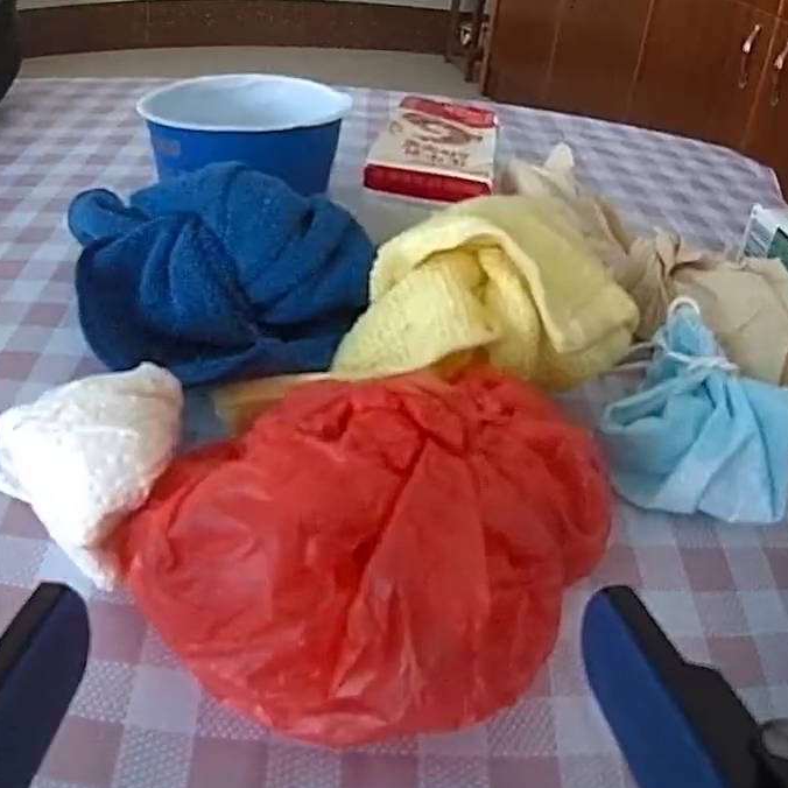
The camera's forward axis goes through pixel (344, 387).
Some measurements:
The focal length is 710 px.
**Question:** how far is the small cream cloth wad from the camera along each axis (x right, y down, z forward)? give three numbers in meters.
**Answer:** (-0.045, 0.009, 0.132)

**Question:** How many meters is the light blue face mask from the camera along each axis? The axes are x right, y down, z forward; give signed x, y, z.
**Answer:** (0.101, 0.009, 0.168)

